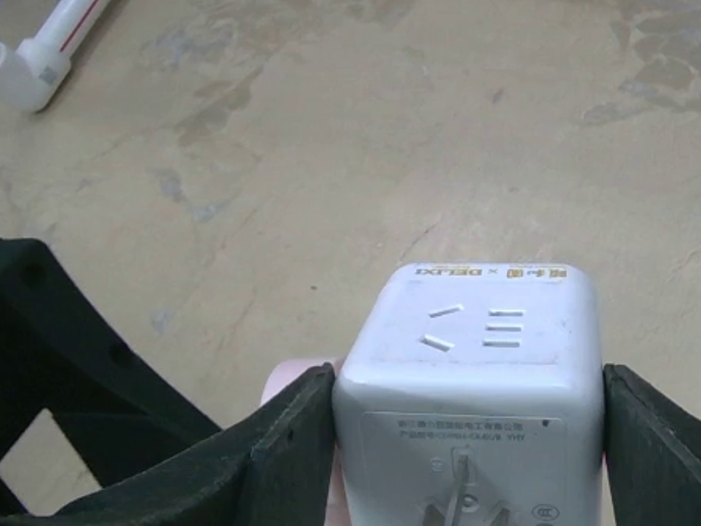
What's the z-distance of pixel column 35, row 234 from the camera?

494 mm.

What's the camera's distance to pixel column 376, row 418?

137 mm.

distance camera pixel column 639, row 509

103 mm.

Of pixel column 488, row 193 and pixel column 670, row 409, which lies nearer to the camera?

Pixel column 670, row 409.

What's the distance to pixel column 540, row 415 from the camera position?

126 mm.

What distance is pixel column 409, row 448 from the camera at?

137 mm.

